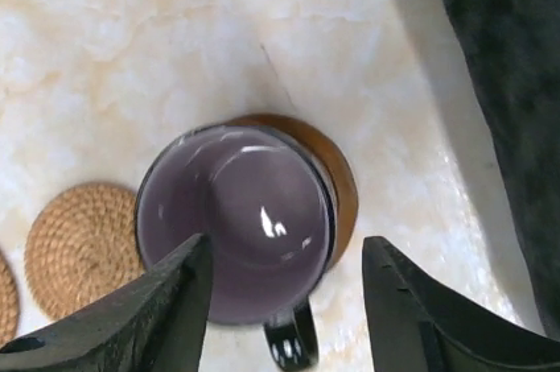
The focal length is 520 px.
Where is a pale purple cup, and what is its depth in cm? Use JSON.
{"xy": [243, 186], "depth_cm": 30.5}
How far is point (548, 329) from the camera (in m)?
0.26
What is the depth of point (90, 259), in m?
0.32
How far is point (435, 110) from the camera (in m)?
0.30
